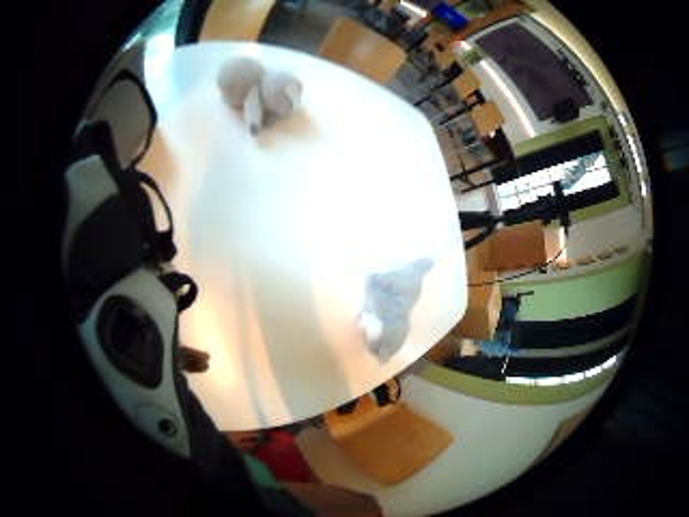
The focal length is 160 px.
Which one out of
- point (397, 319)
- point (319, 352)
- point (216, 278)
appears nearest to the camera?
point (216, 278)

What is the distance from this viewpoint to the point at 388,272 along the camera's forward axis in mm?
293

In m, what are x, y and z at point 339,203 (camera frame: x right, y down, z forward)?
(-0.017, -0.071, 0.251)

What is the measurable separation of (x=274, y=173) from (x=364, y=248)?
181mm

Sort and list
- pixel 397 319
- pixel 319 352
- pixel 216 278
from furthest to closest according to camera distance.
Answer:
pixel 397 319 > pixel 319 352 > pixel 216 278

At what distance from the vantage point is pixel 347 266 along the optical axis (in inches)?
9.82

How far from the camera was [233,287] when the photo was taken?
0.16 meters

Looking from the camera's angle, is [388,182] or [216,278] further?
[388,182]

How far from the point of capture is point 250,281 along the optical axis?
176 millimetres

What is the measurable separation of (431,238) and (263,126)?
16.45 inches

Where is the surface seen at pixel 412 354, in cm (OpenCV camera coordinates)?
(14.2, 24.1, 31.4)

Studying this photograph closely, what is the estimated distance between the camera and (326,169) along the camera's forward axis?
245 mm

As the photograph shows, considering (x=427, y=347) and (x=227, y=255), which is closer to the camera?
(x=227, y=255)

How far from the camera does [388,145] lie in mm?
334

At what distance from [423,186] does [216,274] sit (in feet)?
1.49

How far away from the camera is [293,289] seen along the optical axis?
0.666 ft

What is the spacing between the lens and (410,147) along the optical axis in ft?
1.25

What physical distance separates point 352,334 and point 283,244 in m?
0.17

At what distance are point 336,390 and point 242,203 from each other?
0.32m

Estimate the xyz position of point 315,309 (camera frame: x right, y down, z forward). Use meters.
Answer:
(-0.048, 0.084, 0.215)

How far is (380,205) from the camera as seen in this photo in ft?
0.97

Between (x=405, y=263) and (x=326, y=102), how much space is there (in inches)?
14.76

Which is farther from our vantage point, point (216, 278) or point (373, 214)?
point (373, 214)
